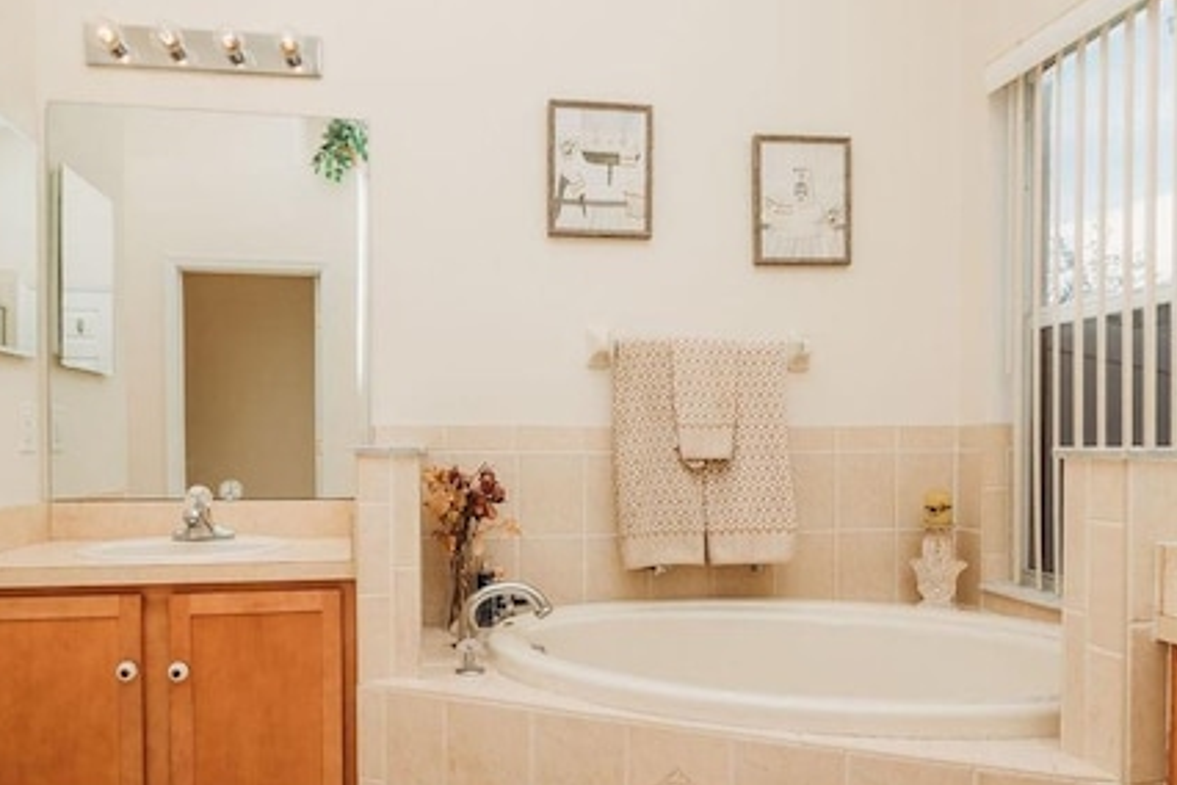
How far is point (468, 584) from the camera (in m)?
2.309
